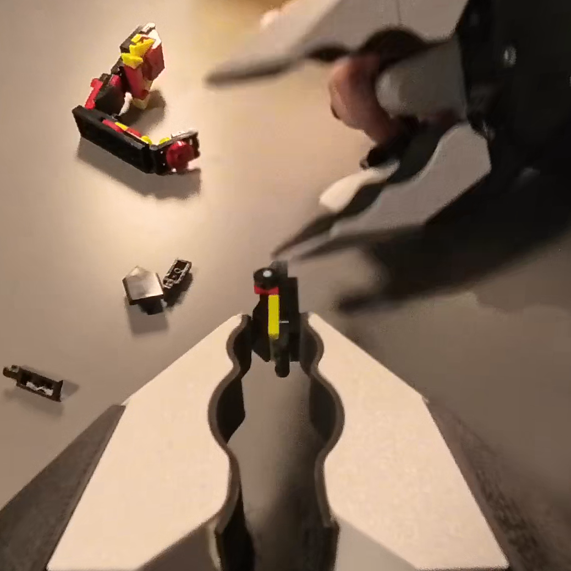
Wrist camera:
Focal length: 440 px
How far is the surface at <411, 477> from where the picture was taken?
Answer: Approx. 74 mm
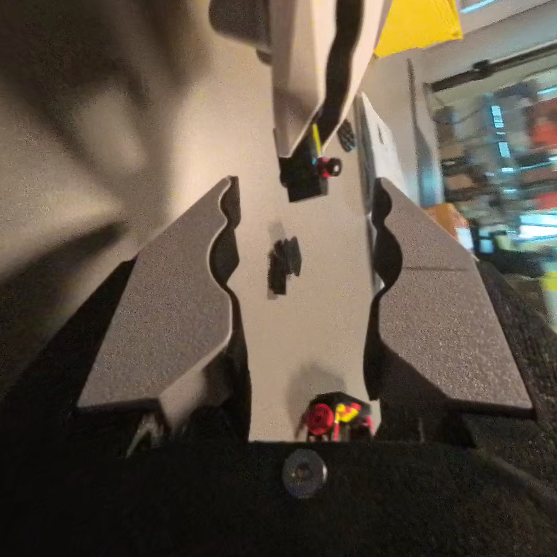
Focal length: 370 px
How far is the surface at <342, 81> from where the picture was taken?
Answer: Approx. 148 mm
